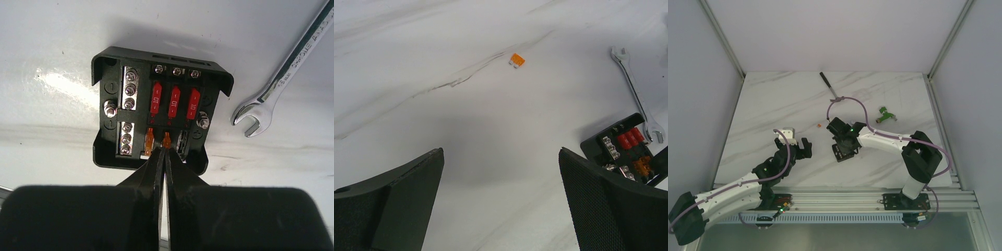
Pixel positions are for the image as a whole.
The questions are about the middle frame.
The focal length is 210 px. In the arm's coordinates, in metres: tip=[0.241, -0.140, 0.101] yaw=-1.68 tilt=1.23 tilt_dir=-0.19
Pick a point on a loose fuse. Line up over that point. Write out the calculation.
Loose fuse: at (516, 60)
Spot straight below the gripper: (477, 168)
Offset right in the image ≈ 0.049 m
Offset up in the image ≈ 0.155 m
Image right, in the arm's axes = (cos(yaw), sin(yaw)) = (cos(-1.68), sin(-1.68)) = (-0.109, -0.994)
Image up, in the arm's axes = (-sin(yaw), cos(yaw)) = (0.994, -0.109)
Move = offset right * image right + offset up * image up = 0.049 * (-0.109, -0.994) + 0.155 * (0.994, -0.109) = (0.149, -0.066) m
Target = tip + move = (0.241, -0.140) + (0.149, -0.066) = (0.390, -0.206) m
Distance to move = sqrt(0.149^2 + (-0.066)^2) = 0.163 m
Lined up already (within 0.02 m)? 0.163 >= 0.02, so no
